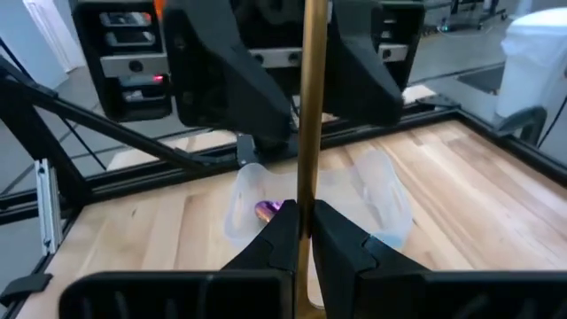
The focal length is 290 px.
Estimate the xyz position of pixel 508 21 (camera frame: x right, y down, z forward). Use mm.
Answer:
(3124, -1914, 3911)

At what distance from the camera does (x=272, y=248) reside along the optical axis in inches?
2.65

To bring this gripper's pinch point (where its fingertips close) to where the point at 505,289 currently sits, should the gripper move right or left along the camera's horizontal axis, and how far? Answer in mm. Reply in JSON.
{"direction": "right", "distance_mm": 17}

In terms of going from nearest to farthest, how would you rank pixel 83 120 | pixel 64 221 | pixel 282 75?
1. pixel 282 75
2. pixel 83 120
3. pixel 64 221

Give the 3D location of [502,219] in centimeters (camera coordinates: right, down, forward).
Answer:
(28.6, 7.5, 36.6)

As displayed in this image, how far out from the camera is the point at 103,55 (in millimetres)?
132

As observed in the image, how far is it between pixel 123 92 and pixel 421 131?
54.7 centimetres

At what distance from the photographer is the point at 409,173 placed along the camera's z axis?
46.6 centimetres

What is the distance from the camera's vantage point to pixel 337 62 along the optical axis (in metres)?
0.136

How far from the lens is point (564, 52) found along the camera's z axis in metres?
1.673

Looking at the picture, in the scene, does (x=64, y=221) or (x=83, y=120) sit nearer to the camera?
(x=83, y=120)

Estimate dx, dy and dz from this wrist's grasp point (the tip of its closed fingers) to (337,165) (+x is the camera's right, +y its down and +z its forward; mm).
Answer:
(89, -11, 401)

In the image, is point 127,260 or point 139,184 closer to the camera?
point 127,260

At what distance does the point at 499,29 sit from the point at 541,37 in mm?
2659

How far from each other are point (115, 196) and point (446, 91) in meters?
2.779

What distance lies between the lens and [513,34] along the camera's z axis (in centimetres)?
184.0

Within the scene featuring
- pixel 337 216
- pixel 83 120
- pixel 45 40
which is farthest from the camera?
pixel 45 40

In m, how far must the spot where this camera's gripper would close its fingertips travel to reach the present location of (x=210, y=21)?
0.088

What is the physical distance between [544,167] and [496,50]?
366.8 cm

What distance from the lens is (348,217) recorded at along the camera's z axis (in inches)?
16.13

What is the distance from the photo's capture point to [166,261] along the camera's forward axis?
1.290 feet

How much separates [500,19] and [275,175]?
5.112 meters

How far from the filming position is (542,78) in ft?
5.920

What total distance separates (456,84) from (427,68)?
51.0cm

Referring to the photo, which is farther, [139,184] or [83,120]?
[139,184]

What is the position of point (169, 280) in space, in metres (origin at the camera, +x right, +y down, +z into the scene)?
(-0.013, 0.014, 0.034)

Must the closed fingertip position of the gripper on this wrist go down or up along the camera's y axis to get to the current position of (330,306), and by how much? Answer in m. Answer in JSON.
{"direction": "down", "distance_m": 0.024}
